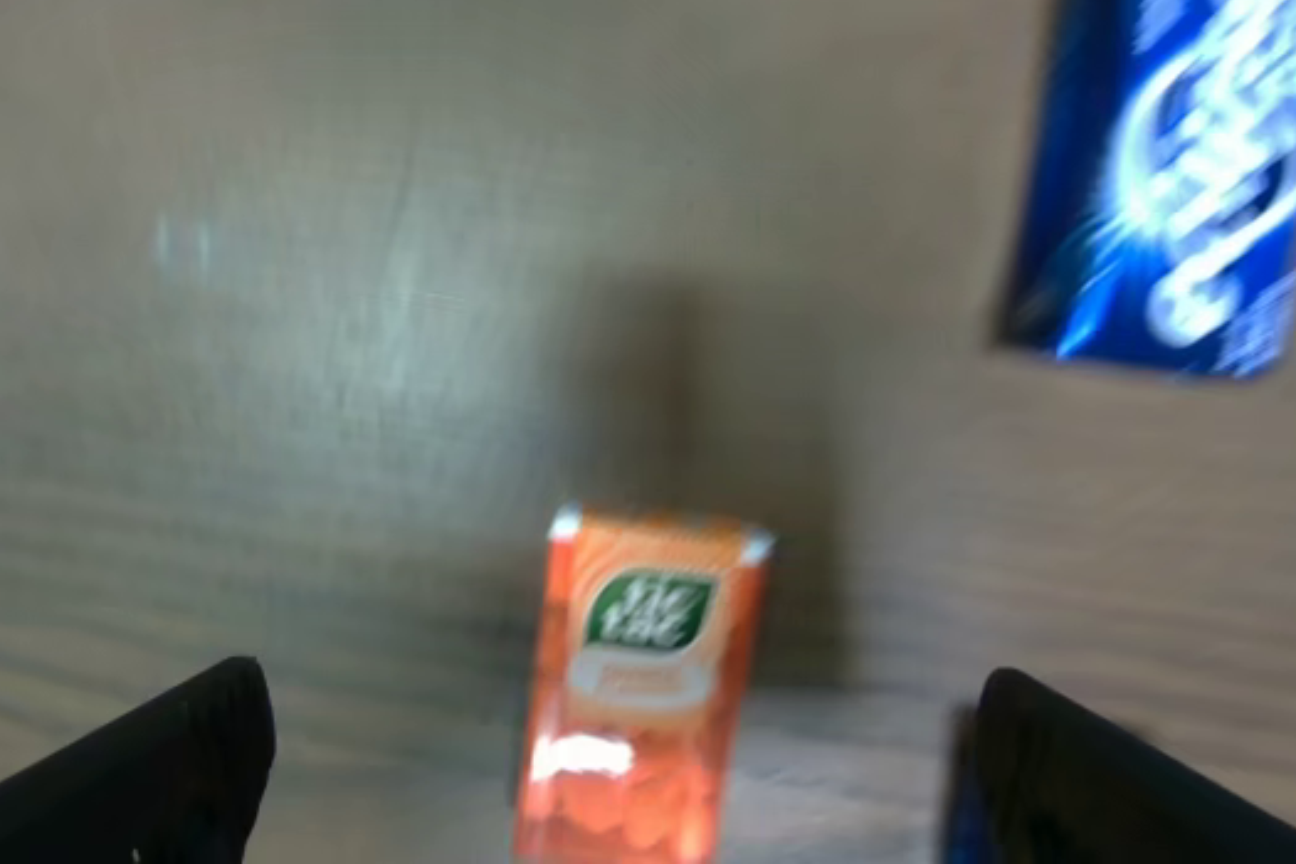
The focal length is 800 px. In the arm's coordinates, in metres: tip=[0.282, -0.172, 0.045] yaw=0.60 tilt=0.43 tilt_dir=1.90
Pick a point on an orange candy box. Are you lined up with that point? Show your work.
Orange candy box: pixel (645, 680)
Spot straight below the gripper: (592, 618)
Error right in the image ≈ 0.010 m
Error up in the image ≈ -0.010 m
Image right, in the arm's axes = (cos(yaw), sin(yaw)) = (cos(0.60), sin(0.60)) = (0.825, 0.565)
Image up, in the arm's axes = (-sin(yaw), cos(yaw)) = (-0.565, 0.825)
Move = error right * image right + error up * image up = 0.010 * (0.825, 0.565) + (-0.010) * (-0.565, 0.825) = (0.014, -0.003) m
Target = tip + move = (0.282, -0.172) + (0.014, -0.003) = (0.296, -0.175) m
Distance to move = sqrt(0.014^2 + (-0.003)^2) = 0.014 m
Lined up (within 0.02 m)? 0.014 < 0.02, so yes
